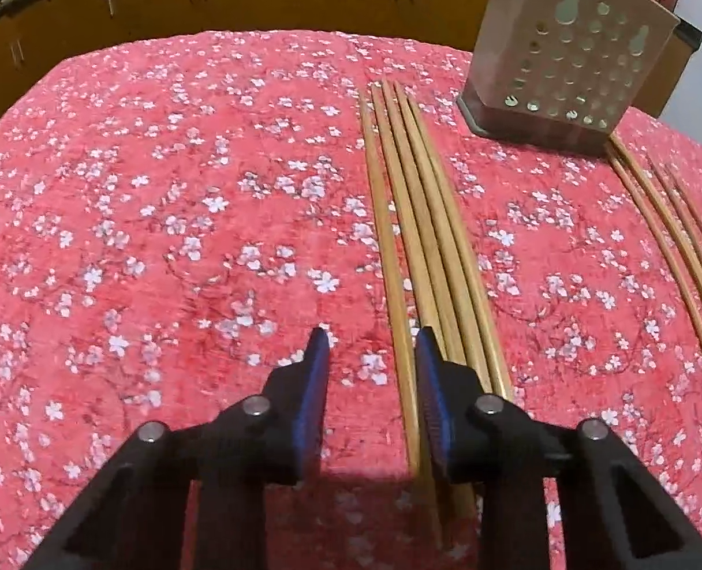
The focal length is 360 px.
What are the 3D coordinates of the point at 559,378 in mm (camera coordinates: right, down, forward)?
(88, 42, 130)

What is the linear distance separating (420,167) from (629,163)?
21.0 centimetres

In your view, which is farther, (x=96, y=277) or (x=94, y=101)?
(x=94, y=101)

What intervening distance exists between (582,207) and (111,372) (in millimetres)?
269

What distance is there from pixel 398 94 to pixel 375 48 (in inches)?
3.79

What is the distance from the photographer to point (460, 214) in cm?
17.1

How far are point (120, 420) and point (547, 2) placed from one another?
0.286 m

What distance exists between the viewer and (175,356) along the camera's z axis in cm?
12.4

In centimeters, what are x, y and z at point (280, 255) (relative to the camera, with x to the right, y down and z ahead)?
(-3.0, -1.2, 15.2)

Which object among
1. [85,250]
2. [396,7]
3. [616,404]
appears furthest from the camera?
[396,7]

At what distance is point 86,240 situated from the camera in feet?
0.479

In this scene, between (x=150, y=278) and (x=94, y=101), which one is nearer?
(x=150, y=278)

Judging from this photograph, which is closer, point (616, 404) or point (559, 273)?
point (616, 404)

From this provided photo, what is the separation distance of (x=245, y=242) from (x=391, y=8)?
1.291 m

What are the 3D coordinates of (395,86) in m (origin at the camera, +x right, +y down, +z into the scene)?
(0.032, -0.151, 0.240)

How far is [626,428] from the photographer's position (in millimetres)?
116

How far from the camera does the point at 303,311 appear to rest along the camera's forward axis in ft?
0.458

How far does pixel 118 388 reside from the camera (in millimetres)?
113

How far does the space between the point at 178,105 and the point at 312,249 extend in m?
0.167

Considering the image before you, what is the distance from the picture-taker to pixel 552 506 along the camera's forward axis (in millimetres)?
101

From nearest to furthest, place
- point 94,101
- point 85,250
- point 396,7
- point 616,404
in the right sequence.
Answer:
point 616,404, point 85,250, point 94,101, point 396,7

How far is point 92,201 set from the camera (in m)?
0.160

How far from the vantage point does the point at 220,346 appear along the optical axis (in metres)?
0.128
